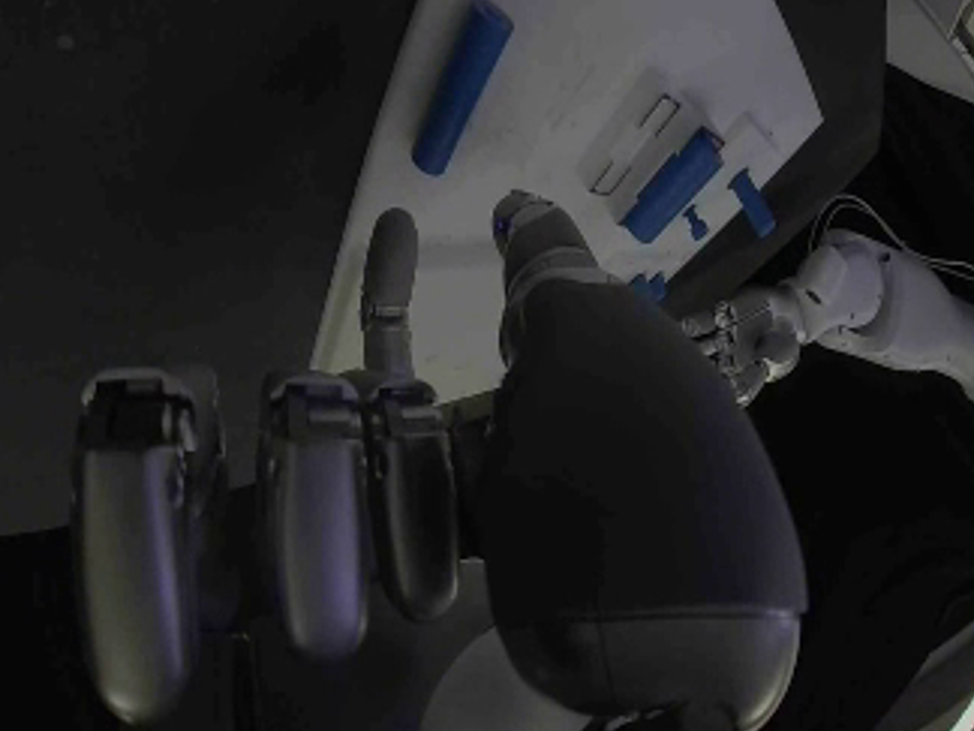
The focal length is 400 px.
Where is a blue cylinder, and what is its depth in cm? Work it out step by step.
Location: (482, 37)
Edge pixels: (429, 174), (495, 6)
Span in the image = √((495 − 429)² + (174 − 6)²) = 180 px
Real span ≈ 5.0 cm
Distance = focal length × real span / span in the image = 400 × 5.0 / 180 = 11.1 cm
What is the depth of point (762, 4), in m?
0.140
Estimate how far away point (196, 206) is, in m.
0.126
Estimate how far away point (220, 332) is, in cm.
18.5
